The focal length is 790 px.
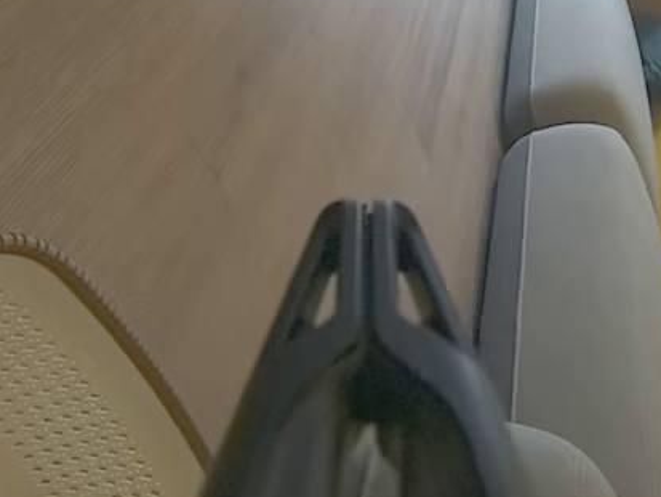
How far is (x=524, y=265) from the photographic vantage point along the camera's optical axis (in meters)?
1.56

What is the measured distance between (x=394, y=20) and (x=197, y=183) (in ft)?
2.52

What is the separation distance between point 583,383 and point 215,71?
79.6cm

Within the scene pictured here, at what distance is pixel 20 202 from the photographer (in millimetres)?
653

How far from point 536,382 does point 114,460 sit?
91.7 cm

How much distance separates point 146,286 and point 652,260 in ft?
3.88

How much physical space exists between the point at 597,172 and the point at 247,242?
1011 mm

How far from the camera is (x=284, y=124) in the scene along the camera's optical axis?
1046 millimetres

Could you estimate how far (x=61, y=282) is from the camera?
1.598ft

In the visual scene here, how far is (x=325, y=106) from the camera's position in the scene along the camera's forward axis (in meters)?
1.17

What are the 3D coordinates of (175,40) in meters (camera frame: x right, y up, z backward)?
(-0.175, 0.232, -0.867)

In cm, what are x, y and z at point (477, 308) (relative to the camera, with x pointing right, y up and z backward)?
(29.3, -11.8, -158.7)

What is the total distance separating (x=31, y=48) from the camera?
683 mm

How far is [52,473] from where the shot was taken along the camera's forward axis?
590 mm

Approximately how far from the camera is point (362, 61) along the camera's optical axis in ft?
4.33

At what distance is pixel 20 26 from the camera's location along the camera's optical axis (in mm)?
676

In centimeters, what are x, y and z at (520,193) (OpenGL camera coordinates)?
(42.4, 12.3, -173.1)
